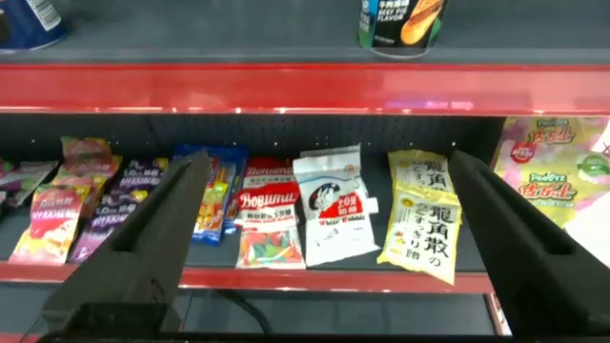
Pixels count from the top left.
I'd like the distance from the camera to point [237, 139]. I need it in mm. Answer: Roughly 729 mm.
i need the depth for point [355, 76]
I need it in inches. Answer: I'd say 10.0 in.
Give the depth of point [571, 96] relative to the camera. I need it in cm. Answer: Looks like 25.6 cm.
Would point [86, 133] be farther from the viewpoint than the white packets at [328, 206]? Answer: yes
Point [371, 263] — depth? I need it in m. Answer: Maybe 0.575 m.
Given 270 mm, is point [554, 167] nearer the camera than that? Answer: no
